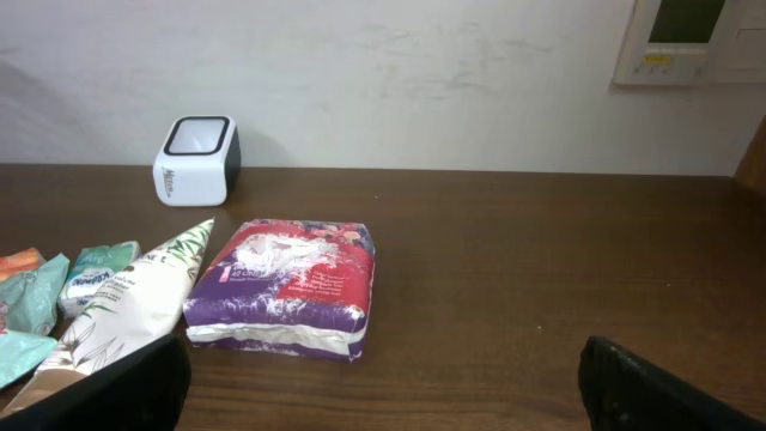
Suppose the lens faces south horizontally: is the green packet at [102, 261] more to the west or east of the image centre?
east
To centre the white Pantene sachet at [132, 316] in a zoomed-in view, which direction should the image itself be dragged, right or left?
right
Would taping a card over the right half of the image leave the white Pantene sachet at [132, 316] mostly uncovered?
yes
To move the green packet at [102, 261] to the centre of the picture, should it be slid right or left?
right
